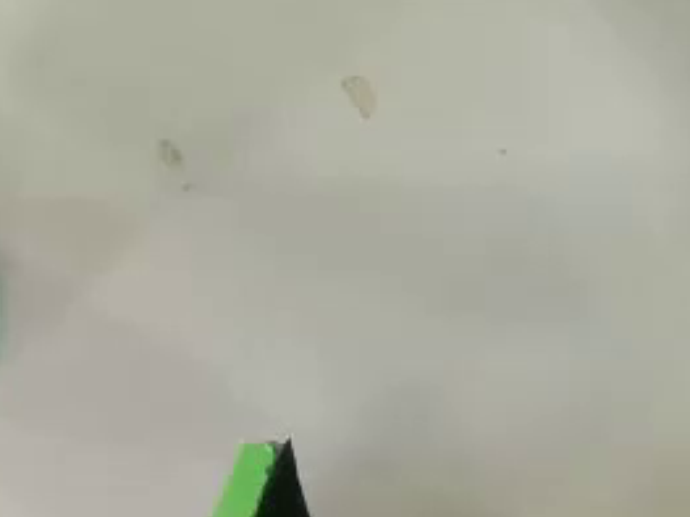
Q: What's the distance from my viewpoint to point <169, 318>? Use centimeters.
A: 27.9
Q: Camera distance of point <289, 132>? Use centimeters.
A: 26.8
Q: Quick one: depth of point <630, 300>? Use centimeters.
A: 23.6
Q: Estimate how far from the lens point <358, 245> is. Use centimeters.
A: 26.0
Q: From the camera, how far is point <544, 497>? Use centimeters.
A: 24.1
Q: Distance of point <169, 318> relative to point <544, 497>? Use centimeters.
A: 11.9
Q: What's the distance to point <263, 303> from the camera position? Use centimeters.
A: 26.9
